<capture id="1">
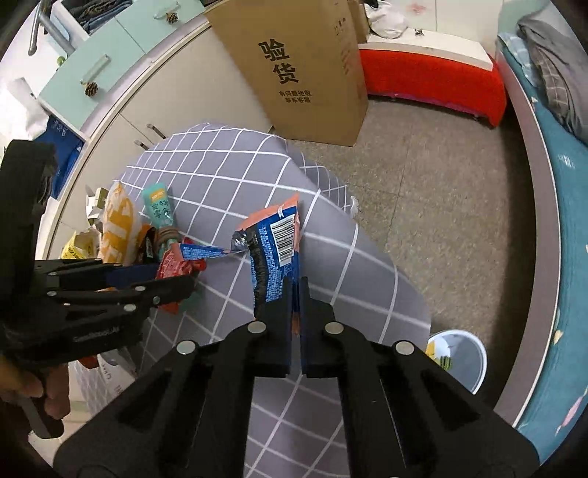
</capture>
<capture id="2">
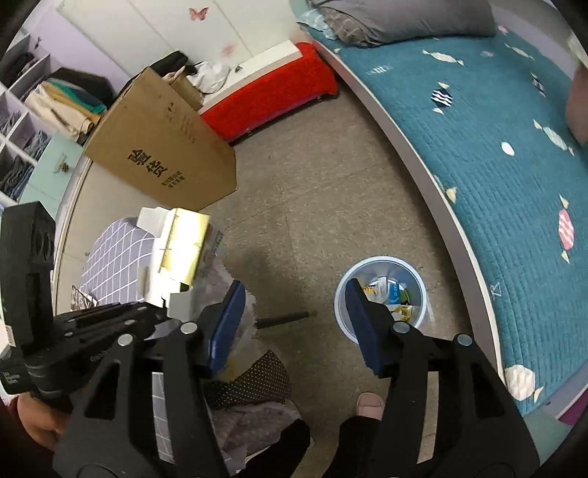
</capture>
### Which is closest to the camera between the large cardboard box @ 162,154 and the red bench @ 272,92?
the large cardboard box

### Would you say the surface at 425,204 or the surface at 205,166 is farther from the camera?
the surface at 205,166

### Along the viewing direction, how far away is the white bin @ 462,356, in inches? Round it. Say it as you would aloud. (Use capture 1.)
eighteen inches

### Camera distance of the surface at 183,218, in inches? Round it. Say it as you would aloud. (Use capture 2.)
six inches

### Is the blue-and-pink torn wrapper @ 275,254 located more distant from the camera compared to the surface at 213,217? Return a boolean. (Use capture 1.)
false

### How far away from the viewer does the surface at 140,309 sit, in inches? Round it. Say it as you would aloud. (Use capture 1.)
four inches

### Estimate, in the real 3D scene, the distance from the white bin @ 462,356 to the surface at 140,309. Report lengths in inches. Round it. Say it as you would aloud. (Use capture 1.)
thirty-one inches

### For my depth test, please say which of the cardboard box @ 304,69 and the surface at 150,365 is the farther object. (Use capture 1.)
the cardboard box @ 304,69

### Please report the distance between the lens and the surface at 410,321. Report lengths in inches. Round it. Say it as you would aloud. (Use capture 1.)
five inches

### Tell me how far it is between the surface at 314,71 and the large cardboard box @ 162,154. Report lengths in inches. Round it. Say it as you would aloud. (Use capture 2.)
thirty-six inches

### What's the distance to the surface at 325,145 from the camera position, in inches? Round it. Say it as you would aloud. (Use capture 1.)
forty-three inches

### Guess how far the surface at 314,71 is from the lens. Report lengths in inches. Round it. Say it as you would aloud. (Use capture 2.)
forty-one inches

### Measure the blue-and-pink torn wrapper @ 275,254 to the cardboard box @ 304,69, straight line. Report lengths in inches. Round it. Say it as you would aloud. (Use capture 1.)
thirty-three inches

